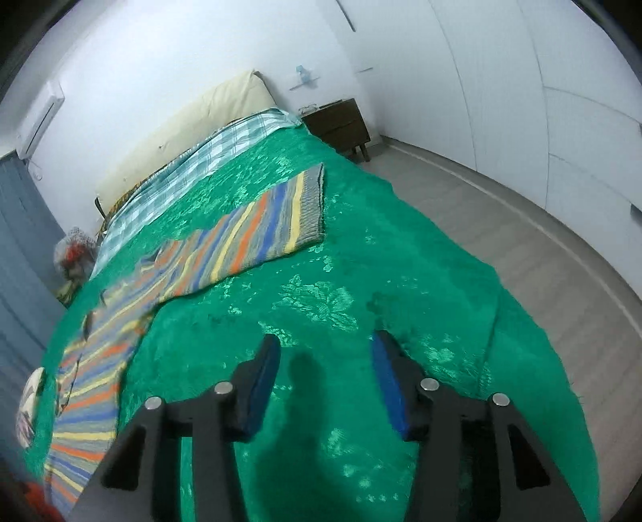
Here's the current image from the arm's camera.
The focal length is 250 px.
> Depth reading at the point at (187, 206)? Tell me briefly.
In this image, the depth of the point at (187, 206) is roughly 65.2 cm.
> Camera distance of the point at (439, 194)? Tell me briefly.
Looking through the camera, the point at (439, 194) is about 98.3 cm away.
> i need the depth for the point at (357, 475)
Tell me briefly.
The depth of the point at (357, 475) is 6.7 cm.
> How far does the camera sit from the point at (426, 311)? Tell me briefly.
The point at (426, 311) has a depth from the camera of 10.2 cm.
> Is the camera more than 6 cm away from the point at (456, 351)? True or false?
true
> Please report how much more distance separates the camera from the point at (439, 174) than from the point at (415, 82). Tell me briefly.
The depth of the point at (439, 174) exceeds that of the point at (415, 82) by 25.3 cm.
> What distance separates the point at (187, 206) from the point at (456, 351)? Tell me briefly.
The Euclidean distance from the point at (187, 206) to the point at (456, 351) measures 77.0 cm.
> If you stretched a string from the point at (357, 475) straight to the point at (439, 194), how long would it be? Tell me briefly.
The distance from the point at (357, 475) to the point at (439, 194) is 113.3 cm.
